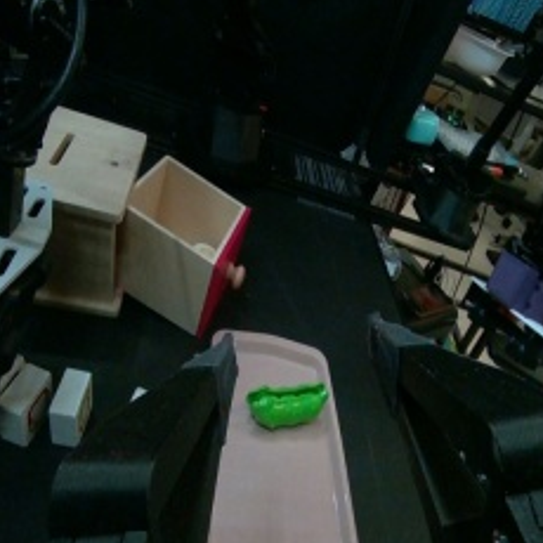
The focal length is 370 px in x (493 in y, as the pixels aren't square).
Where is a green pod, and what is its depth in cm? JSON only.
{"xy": [289, 404], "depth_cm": 39.1}
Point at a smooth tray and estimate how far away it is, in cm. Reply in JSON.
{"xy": [279, 489], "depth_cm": 36.3}
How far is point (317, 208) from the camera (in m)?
0.722
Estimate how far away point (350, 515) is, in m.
0.361
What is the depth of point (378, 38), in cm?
78.0
